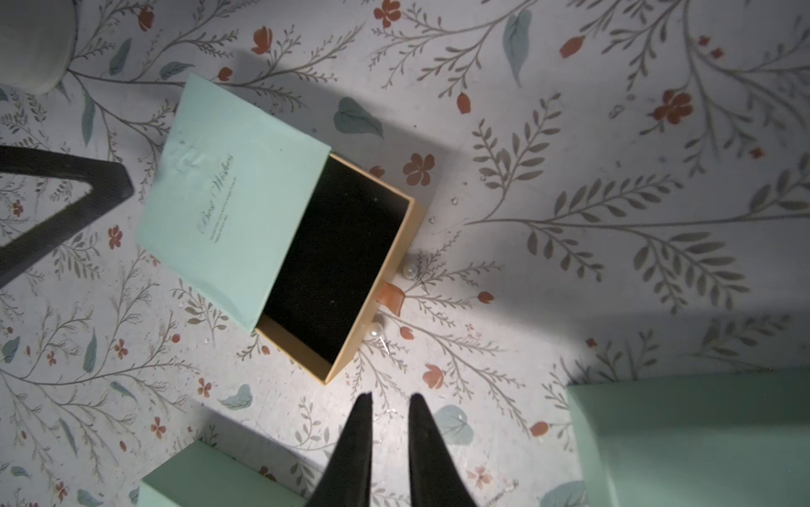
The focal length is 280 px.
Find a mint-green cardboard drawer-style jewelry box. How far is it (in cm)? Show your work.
Location: (282, 231)
Edges: (221, 309), (314, 138)
Apparent size = sqrt((314 - 221)**2 + (309 - 138)**2) = 195 px
True size ~ 9.0 cm
Distance = focal length * true size / apparent size = 280 * 9.0 / 195 = 12.9 cm
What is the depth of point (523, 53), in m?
0.135
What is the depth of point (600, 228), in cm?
12.7
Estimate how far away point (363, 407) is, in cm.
8.5
